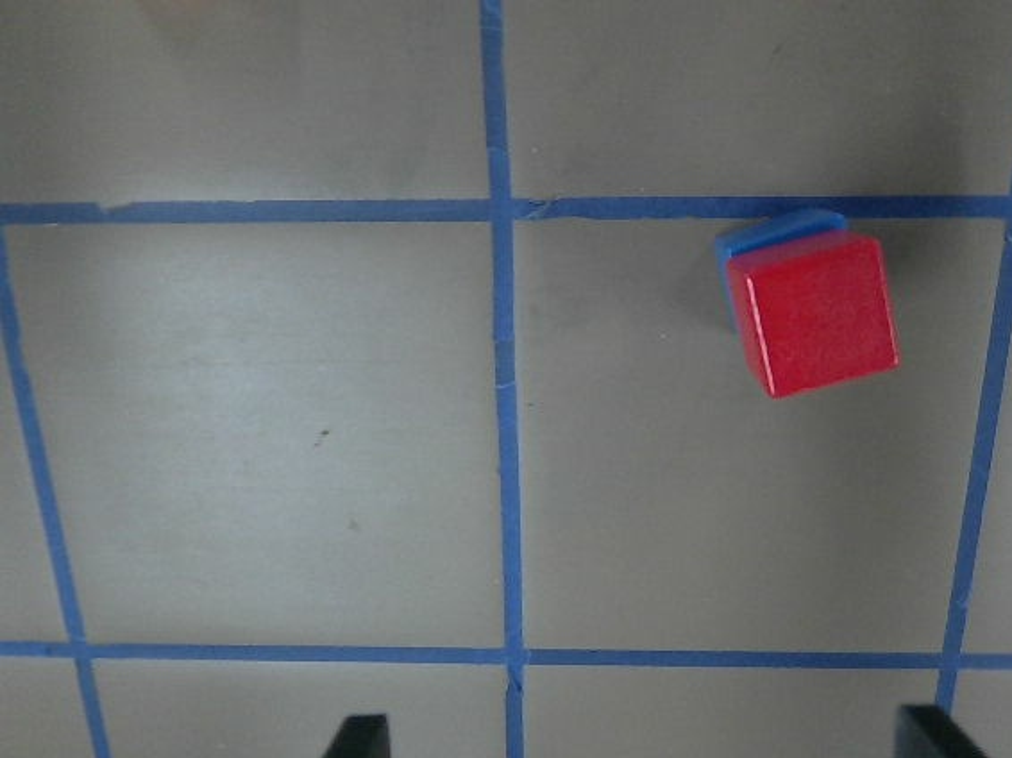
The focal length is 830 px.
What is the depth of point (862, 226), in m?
0.39
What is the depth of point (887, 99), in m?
0.37
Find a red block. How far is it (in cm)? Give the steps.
Position in the image: (812, 303)
Edge pixels: (797, 241), (833, 383)
Apparent span = √((833 − 797)² + (383 − 241)²) = 146 px
Physical span ≈ 5.6 cm
Depth = focal length × physical span / apparent span = 830 × 5.6 / 146 = 31.8 cm
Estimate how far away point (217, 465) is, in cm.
43.4
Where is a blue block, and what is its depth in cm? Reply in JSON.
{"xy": [809, 222], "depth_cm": 34.2}
